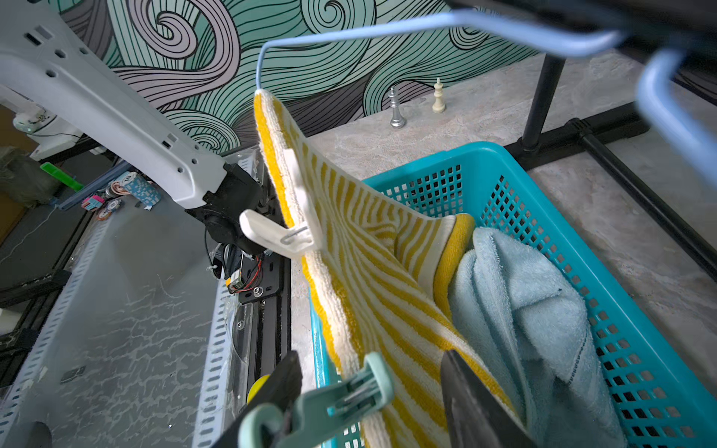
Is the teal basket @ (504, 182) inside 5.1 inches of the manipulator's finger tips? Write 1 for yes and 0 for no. 0
